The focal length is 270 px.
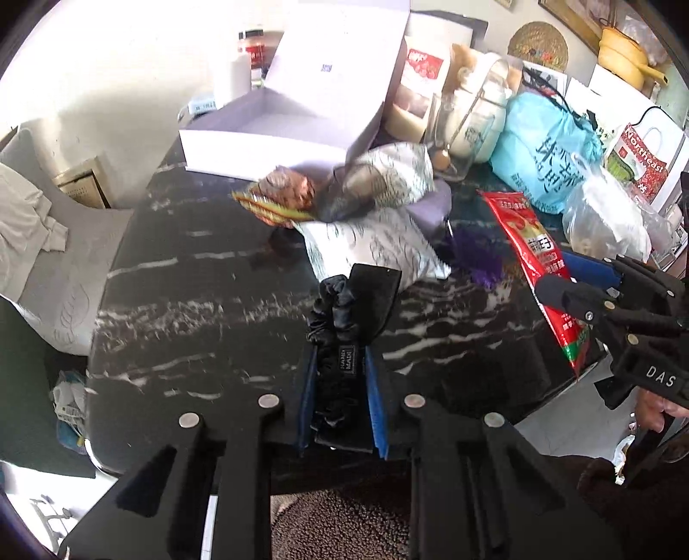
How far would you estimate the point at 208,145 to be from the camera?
0.298 m

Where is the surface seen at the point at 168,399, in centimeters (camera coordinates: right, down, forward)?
(-14.3, 9.9, 16.9)

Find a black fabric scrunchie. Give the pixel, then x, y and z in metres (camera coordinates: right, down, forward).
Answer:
[334,319], at (-0.003, 0.018, 0.118)

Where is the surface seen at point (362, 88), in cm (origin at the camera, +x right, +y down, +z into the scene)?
(3.9, -36.4, 40.9)

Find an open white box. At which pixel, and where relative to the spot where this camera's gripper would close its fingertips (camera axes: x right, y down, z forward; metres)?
(276,125), offset (-0.125, -0.329, 0.305)

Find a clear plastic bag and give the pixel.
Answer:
[603, 216]

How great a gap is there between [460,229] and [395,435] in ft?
1.028

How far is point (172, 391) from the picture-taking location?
0.173 meters

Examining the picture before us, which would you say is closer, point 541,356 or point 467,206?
point 541,356

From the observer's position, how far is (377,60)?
0.385m

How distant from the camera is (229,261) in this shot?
251 millimetres

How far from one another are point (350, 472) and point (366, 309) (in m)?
0.129

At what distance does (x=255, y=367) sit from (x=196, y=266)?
4.90 inches

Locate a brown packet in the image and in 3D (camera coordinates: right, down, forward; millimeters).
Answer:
(280, 194), at (-57, -80, 235)

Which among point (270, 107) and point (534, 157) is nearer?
point (534, 157)

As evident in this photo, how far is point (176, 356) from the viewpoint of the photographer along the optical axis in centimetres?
19.1

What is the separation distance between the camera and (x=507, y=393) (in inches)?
7.65

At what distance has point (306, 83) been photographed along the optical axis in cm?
42.0

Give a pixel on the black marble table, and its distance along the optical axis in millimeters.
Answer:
(194,280), 234 millimeters

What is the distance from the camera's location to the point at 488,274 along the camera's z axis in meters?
0.277

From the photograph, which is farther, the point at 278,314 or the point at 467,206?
the point at 467,206

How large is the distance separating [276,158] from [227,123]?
196 millimetres

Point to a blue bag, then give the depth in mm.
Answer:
[547, 151], 291 mm
